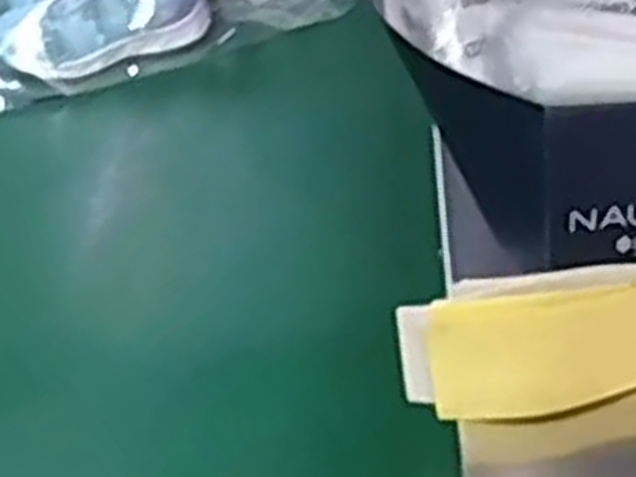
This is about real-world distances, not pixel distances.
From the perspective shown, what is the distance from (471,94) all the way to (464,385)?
0.133 meters

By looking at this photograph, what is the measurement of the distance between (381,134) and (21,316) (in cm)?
25.5

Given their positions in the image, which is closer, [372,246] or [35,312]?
[372,246]

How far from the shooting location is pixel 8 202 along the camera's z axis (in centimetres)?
75.9

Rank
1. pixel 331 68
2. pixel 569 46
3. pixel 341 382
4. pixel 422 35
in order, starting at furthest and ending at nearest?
1. pixel 331 68
2. pixel 422 35
3. pixel 341 382
4. pixel 569 46

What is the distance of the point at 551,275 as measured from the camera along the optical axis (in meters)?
0.491

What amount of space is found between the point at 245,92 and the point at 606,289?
378mm

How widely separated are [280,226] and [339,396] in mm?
143

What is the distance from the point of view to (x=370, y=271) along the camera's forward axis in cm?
62.5

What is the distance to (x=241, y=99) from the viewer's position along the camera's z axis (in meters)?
0.791

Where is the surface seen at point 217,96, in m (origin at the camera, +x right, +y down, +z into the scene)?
(-0.073, -0.103, 0.798)

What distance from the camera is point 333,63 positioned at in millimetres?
785

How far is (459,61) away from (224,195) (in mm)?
195

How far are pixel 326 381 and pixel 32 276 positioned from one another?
0.766ft

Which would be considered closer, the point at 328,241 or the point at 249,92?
the point at 328,241

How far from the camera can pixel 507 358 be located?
49.3 cm

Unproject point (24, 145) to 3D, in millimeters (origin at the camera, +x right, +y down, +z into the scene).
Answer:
(-207, -66, 783)

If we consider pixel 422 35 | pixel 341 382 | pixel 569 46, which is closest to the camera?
pixel 569 46

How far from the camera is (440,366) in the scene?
49.7 centimetres

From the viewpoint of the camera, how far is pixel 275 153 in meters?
0.740

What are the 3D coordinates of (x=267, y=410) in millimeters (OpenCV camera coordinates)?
(-28, 93, 603)

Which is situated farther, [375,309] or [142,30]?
[142,30]

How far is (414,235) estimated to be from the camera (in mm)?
624
